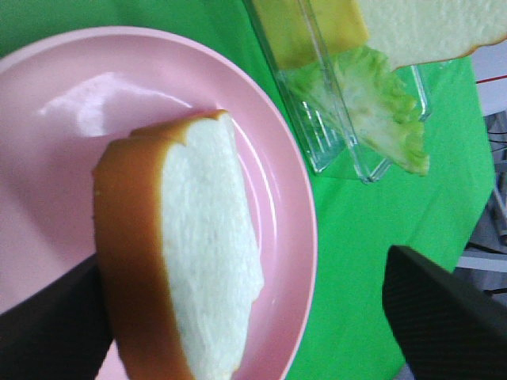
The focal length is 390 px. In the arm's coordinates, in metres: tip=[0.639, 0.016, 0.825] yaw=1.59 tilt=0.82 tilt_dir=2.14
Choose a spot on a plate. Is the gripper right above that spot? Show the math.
Plate: pixel (80, 87)
Spot straight below the gripper: (116, 239)
Error right in the image: about -0.022 m
Error up in the image: about 0.068 m
Image right, in the arm's axes = (cos(yaw), sin(yaw)) = (cos(1.59), sin(1.59)) = (-0.019, 1.000)
Image up, in the arm's axes = (-sin(yaw), cos(yaw)) = (-1.000, -0.019)
Move = error right * image right + error up * image up = -0.022 * (-0.019, 1.000) + 0.068 * (-1.000, -0.019) = (-0.068, -0.023) m
New position = tip + move = (0.639, 0.016) + (-0.068, -0.023) = (0.571, -0.007) m
Length of the move = sqrt((-0.068)^2 + (-0.023)^2) = 0.072 m
Lined up (within 0.02 m)? 0.072 >= 0.02, so no
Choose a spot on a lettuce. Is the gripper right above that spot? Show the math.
Lettuce: pixel (383, 111)
Spot straight below the gripper: (116, 239)
Error right in the image: about 0.127 m
Error up in the image: about 0.072 m
Image right, in the arm's axes = (cos(yaw), sin(yaw)) = (cos(1.59), sin(1.59)) = (-0.019, 1.000)
Image up, in the arm's axes = (-sin(yaw), cos(yaw)) = (-1.000, -0.019)
Move = error right * image right + error up * image up = 0.127 * (-0.019, 1.000) + 0.072 * (-1.000, -0.019) = (-0.074, 0.126) m
New position = tip + move = (0.639, 0.016) + (-0.074, 0.126) = (0.565, 0.142) m
Length of the move = sqrt((-0.074)^2 + 0.126^2) = 0.146 m
Lined up (within 0.02 m)? 0.146 >= 0.02, so no
